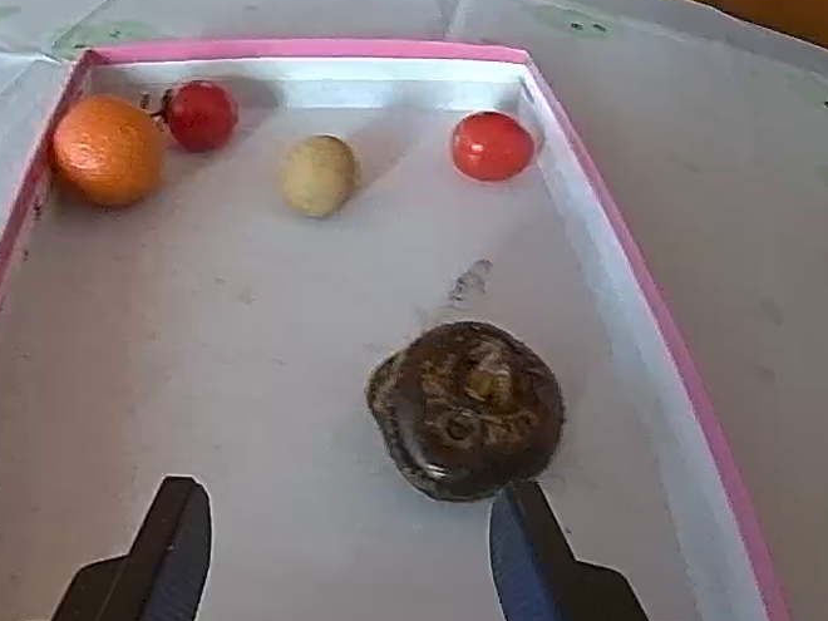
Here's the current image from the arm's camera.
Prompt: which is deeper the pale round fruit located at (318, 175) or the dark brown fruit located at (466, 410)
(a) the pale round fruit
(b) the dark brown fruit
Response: a

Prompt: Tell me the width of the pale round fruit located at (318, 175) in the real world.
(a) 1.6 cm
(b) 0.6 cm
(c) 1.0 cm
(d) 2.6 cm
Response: d

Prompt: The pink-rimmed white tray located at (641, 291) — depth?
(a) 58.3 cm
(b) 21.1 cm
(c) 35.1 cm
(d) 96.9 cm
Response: b

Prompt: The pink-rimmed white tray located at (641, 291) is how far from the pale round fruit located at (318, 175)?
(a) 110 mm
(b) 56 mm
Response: a

